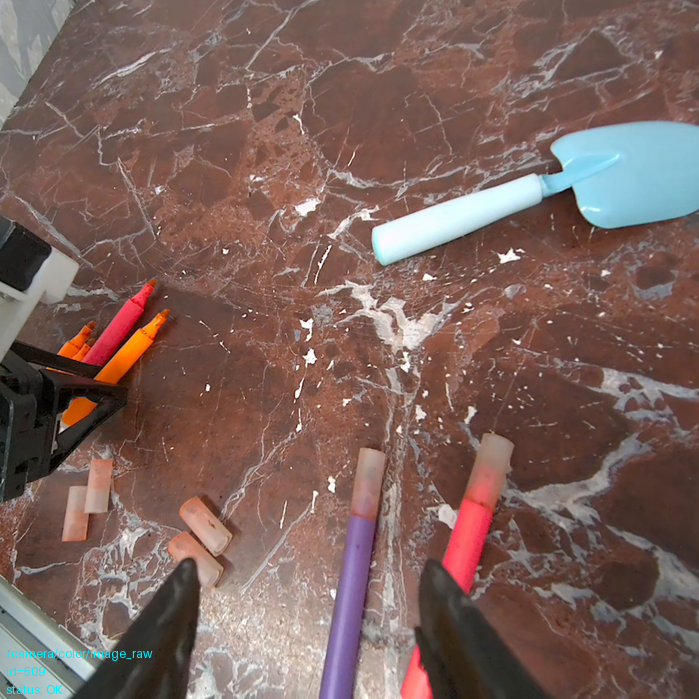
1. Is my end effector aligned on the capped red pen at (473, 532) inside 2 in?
No.
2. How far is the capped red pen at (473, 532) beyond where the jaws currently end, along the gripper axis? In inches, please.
Approximately 3.0 in.
